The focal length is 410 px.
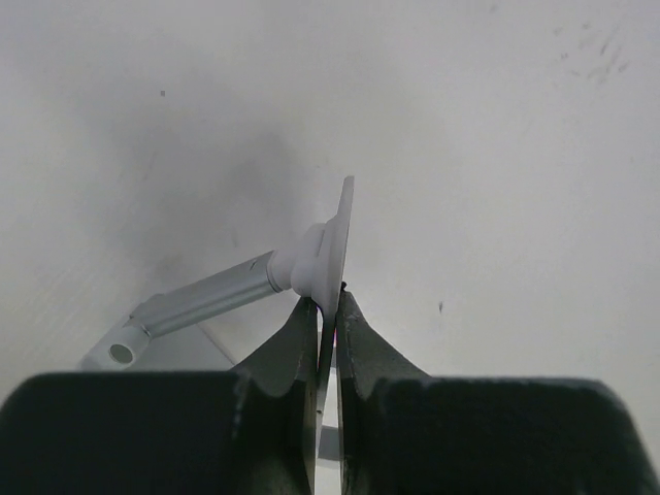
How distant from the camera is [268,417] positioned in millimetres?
46

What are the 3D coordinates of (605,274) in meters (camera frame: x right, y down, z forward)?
(0.190, 0.015, 0.279)

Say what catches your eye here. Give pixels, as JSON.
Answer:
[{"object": "white phone stand", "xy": [335, 242]}]

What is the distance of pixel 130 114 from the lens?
0.653 ft

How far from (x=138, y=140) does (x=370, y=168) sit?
0.123 metres

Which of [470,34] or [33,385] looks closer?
[33,385]

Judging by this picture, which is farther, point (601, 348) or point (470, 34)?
point (601, 348)

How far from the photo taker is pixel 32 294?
0.194m

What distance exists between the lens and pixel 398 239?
0.239m

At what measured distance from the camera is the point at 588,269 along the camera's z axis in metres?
0.275

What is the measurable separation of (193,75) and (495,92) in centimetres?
17.7

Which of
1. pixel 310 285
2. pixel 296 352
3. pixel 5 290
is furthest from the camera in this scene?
pixel 5 290

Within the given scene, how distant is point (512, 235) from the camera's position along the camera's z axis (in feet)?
0.846

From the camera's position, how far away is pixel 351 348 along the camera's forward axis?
0.091 metres

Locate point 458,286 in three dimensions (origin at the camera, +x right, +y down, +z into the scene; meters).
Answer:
(0.078, 0.020, 0.251)

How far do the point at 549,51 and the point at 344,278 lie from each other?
196 mm

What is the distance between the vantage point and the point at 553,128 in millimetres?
260

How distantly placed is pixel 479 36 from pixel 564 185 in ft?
0.360
